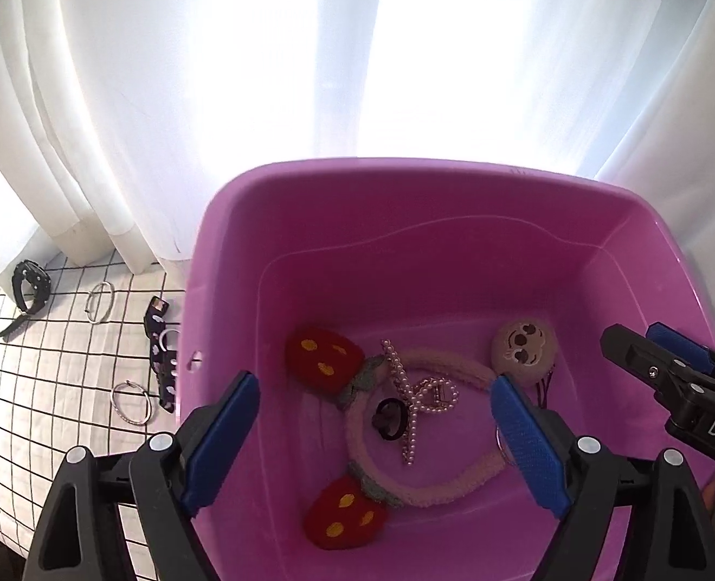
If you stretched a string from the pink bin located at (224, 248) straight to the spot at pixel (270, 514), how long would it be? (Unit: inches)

My estimate is 5.3 inches.

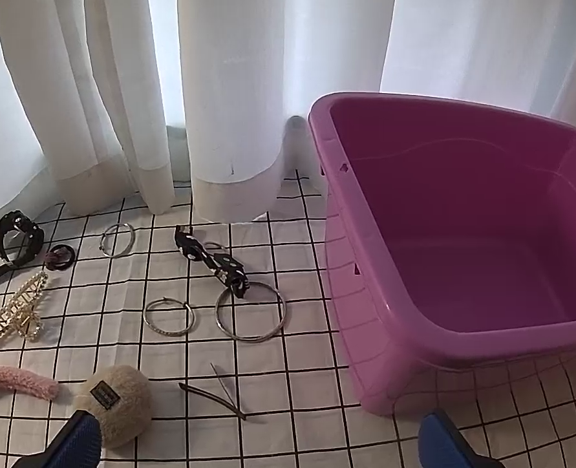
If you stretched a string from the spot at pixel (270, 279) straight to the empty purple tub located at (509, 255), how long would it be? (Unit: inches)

My estimate is 12.3 inches.

